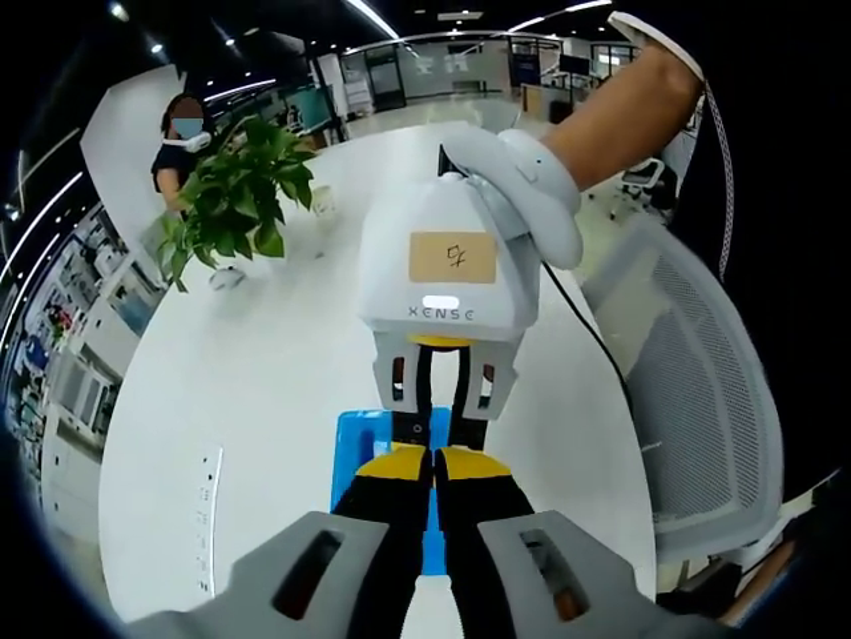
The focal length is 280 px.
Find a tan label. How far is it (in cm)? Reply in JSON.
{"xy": [442, 256], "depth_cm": 8.2}
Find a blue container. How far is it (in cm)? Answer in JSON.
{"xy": [364, 431], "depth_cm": 30.7}
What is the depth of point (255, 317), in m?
0.479
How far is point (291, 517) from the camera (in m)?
0.248
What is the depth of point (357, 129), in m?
3.876
